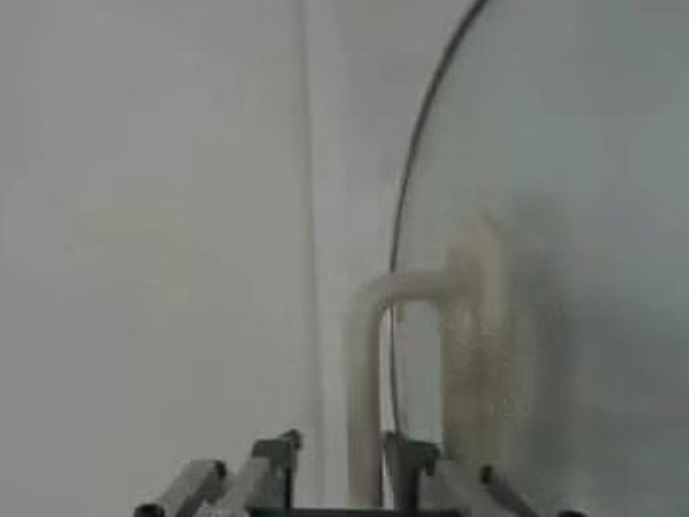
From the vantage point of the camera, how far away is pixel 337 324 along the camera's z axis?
47.2 cm

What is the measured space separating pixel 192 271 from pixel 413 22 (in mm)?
281

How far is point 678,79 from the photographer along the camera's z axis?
159 millimetres

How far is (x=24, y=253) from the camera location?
0.483 metres

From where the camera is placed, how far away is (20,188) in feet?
1.583

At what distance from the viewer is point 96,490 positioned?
49.3cm

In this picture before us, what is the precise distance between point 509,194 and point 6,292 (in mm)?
405

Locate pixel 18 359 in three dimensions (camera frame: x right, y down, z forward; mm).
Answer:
(-251, 78, 481)

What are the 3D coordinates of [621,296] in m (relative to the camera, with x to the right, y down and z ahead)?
(0.077, 0.011, 0.183)

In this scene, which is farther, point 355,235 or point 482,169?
point 355,235

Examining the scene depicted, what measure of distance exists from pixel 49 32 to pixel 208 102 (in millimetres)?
129

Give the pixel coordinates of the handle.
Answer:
(368, 369)

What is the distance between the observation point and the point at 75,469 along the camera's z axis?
1.605 feet

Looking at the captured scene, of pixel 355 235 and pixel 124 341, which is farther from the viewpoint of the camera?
pixel 124 341

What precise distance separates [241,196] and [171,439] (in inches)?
7.98

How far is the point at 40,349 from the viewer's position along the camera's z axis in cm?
48.4

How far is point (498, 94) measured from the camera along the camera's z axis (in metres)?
0.235

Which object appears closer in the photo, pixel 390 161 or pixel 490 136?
pixel 490 136
